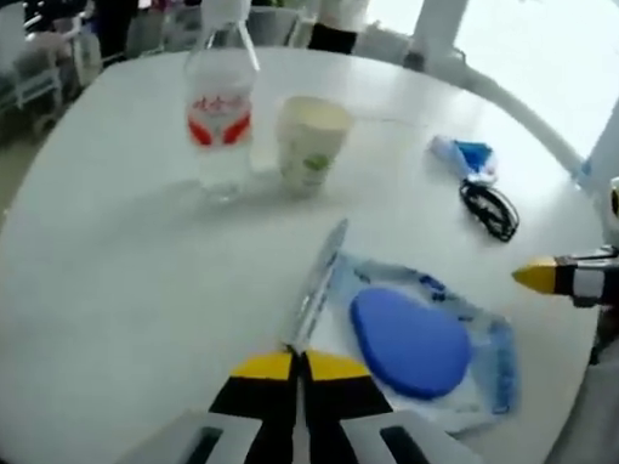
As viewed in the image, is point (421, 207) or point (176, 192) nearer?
point (176, 192)

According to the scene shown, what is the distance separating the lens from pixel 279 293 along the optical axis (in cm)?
17.7

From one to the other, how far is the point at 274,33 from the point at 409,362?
1.570 metres

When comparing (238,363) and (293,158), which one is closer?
(238,363)

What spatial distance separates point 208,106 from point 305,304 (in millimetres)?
146

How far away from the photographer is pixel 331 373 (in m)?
0.084

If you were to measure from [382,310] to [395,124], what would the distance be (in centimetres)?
37.7

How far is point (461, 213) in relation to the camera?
29.3 cm

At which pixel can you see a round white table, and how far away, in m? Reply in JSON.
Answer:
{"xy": [117, 272], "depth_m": 0.155}

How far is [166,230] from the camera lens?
0.190 metres

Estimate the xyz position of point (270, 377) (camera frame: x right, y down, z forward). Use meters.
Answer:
(-0.014, 0.053, 0.083)

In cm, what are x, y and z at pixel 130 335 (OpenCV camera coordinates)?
(-11.8, 6.8, 13.0)

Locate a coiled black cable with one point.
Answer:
(489, 208)

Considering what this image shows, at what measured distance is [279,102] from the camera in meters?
0.384

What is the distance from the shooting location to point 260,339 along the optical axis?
153 millimetres

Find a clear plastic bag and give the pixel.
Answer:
[495,369]

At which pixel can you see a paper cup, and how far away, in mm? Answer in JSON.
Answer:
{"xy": [311, 141], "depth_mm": 195}

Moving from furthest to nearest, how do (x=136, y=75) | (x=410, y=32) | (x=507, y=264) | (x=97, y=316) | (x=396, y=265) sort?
(x=410, y=32), (x=136, y=75), (x=507, y=264), (x=396, y=265), (x=97, y=316)

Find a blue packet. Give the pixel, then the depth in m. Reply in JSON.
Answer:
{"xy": [460, 157], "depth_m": 0.341}

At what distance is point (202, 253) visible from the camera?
184mm

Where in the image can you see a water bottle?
[220,102]

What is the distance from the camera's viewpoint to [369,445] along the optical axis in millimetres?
46

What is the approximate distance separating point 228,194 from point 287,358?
0.541 ft
